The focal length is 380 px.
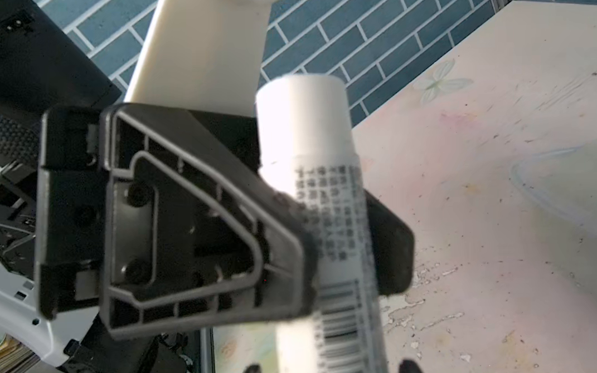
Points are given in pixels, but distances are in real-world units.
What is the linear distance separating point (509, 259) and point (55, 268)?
1.196 ft

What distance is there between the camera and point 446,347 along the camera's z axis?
336 millimetres

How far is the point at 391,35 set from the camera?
2.258 feet

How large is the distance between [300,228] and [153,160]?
0.152 ft

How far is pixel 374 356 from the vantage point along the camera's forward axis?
0.261 feet

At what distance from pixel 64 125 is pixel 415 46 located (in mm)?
708

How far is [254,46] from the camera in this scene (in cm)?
14.1

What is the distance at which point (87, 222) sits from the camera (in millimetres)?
116

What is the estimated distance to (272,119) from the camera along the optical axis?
86 millimetres

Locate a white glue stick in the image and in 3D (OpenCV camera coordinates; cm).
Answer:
[325, 173], at (0.6, -0.3, 8.1)

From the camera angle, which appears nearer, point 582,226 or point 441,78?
point 582,226

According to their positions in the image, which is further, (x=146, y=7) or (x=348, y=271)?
(x=146, y=7)

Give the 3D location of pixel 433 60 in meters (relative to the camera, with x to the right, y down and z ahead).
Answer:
(0.276, -0.237, 0.728)

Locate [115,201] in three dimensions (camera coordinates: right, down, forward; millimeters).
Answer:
(-48, 4, 105)

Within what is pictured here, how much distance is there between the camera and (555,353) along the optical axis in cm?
28.3

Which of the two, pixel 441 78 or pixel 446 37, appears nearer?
pixel 441 78

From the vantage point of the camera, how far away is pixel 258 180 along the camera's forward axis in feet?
0.274
